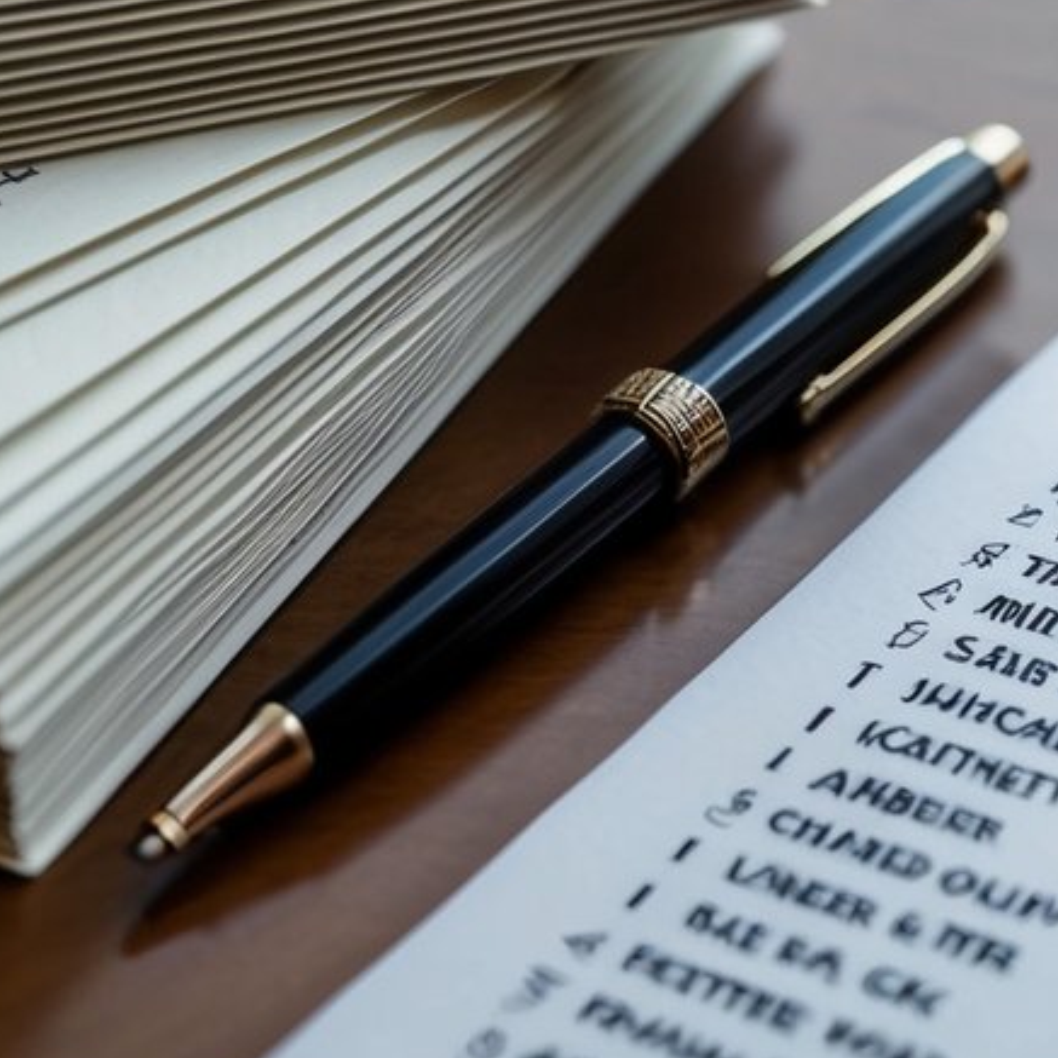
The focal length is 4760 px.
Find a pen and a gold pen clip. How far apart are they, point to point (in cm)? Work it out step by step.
Pen: at (628, 468), depth: about 49.9 cm
Gold pen clip: at (906, 318), depth: about 53.2 cm
Gap across the image: about 3.5 cm
Depth gap = 53.2 - 49.9 = 3.3 cm
Total distance = sqrt(gap across the image^2 + depth gap^2) = sqrt(3.5^2 + 3.3^2) = 4.8 cm
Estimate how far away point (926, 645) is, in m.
0.486
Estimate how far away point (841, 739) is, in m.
0.475
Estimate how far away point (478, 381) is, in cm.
52.6
